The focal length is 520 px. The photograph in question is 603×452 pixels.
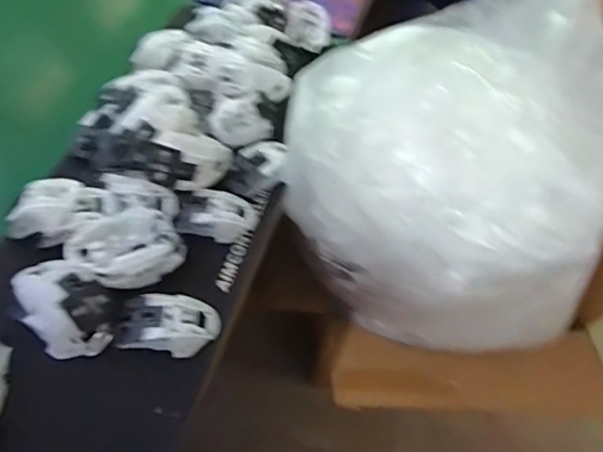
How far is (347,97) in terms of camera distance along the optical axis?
67.5 centimetres

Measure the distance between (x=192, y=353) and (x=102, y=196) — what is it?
0.21 meters

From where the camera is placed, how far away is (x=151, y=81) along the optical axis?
2.285 ft

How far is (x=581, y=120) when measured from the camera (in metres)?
0.60

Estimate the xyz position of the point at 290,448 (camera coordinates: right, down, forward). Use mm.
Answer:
(-27, 532, 1243)

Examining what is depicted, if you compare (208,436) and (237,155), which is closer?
(237,155)

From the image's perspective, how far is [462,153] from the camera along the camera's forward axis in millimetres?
655

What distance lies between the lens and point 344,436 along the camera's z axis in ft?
4.06

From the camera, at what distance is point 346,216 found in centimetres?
63.6

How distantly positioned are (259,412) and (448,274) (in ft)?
2.67

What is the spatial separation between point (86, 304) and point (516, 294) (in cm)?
60.5

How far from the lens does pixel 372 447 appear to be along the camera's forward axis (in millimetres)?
1218

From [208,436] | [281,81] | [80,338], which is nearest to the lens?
[80,338]

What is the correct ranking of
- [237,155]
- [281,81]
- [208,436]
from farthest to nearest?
[208,436]
[281,81]
[237,155]

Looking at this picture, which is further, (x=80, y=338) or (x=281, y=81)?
(x=281, y=81)

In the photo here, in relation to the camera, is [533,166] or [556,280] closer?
[533,166]

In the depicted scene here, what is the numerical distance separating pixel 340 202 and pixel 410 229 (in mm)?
89

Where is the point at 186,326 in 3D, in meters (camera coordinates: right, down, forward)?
(-0.125, 0.110, 0.567)

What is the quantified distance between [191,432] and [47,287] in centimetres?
81.0

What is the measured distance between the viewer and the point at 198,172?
0.66 metres

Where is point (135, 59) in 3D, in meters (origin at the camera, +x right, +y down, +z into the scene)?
(-0.235, -0.235, 0.732)

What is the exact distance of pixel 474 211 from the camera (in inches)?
24.75

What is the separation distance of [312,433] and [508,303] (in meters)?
0.64
